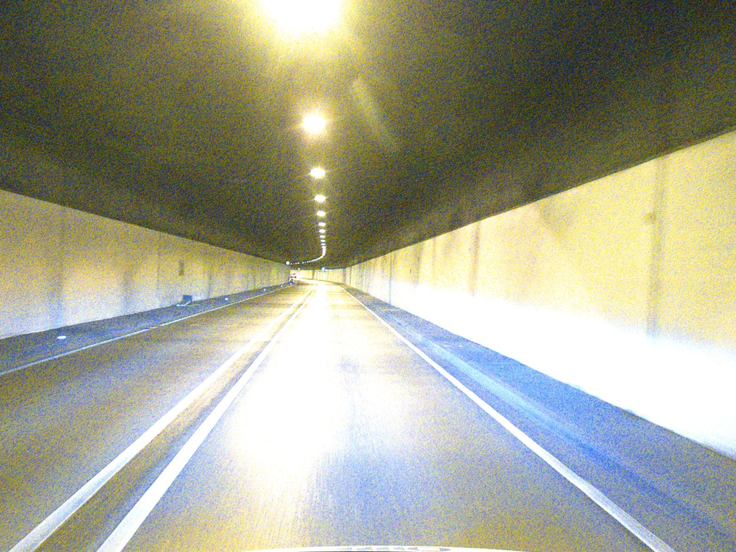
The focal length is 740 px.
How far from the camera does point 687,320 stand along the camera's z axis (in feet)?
23.2

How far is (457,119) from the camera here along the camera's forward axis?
53.7ft

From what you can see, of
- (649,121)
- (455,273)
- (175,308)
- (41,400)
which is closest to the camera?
(649,121)

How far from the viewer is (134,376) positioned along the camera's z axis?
11.3m

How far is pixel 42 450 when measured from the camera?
6.49 metres

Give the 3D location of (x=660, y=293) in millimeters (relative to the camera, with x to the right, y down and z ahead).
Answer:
(2976, 168, 7623)

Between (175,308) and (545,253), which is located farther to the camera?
(175,308)

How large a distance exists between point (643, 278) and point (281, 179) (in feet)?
65.1

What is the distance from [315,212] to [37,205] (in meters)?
25.6

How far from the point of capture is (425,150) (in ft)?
66.5

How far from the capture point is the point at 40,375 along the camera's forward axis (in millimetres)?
11255

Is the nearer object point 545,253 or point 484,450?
point 484,450

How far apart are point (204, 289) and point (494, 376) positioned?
27.6 meters

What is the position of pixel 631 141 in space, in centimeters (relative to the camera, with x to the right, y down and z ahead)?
(301, -147, 855)

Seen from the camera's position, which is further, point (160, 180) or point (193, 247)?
point (193, 247)

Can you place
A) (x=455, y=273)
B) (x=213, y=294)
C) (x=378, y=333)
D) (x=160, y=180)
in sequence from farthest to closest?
(x=213, y=294), (x=160, y=180), (x=378, y=333), (x=455, y=273)

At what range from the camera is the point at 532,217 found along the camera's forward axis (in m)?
12.6

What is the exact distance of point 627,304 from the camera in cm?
842

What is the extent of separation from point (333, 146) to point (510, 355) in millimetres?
8486

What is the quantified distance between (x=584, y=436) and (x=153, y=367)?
7.84 metres

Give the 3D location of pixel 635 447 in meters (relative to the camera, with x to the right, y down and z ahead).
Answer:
(2.35, 1.44, 6.58)

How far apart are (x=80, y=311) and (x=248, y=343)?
4.62 metres

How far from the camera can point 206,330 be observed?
20954 millimetres
